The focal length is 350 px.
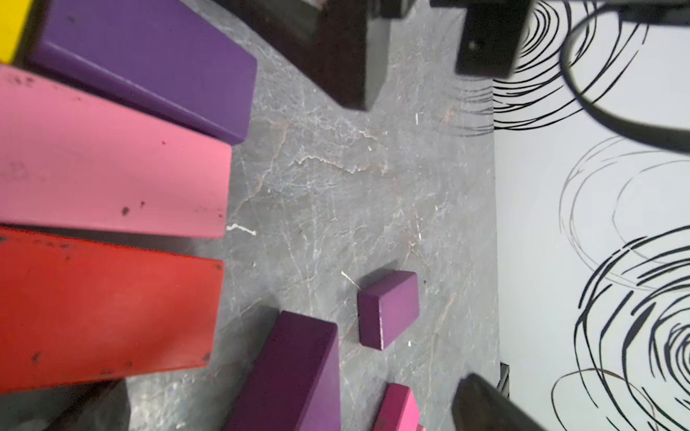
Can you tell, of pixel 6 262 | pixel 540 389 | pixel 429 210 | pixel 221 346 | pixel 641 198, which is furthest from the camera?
pixel 540 389

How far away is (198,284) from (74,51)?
0.208ft

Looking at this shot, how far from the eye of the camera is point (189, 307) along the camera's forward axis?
0.310 ft

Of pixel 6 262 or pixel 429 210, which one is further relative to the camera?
pixel 429 210

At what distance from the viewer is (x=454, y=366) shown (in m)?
0.386

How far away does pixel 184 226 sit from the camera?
0.092 m

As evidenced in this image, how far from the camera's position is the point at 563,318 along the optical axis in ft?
2.000

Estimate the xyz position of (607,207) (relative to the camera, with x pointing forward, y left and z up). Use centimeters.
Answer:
(57.9, -37.2, 1.3)

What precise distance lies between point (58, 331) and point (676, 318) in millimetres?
696

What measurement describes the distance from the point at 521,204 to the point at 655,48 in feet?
0.841

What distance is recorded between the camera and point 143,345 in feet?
0.274

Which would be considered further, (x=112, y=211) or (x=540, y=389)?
(x=540, y=389)

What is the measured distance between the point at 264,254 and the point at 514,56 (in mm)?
104

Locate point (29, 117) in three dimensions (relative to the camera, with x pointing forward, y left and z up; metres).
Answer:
(0.060, 0.064, 0.018)

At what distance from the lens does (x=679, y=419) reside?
556mm

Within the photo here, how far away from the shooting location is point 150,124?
0.082 meters

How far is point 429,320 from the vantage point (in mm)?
317

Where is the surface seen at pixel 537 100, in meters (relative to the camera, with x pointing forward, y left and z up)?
(0.613, -0.302, 0.176)

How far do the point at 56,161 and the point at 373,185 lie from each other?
0.181 metres

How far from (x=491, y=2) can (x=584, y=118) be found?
61.0cm

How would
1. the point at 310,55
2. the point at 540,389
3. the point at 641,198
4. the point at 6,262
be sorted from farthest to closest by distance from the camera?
the point at 540,389 → the point at 641,198 → the point at 310,55 → the point at 6,262

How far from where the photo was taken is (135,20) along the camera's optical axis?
0.257ft
